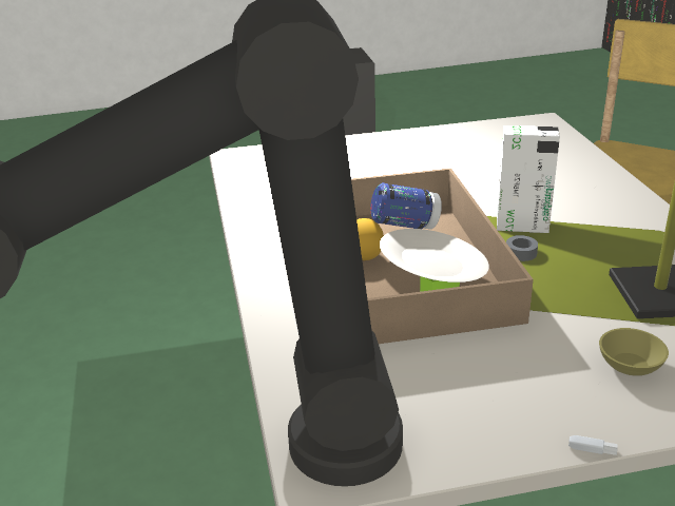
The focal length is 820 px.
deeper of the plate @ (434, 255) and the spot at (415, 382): plate @ (434, 255)
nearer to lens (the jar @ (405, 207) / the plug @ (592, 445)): plug
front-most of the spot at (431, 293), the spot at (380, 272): spot at (431, 293)
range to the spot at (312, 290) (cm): 81.0
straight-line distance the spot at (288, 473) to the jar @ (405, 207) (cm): 50.0
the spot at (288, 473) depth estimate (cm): 93.2
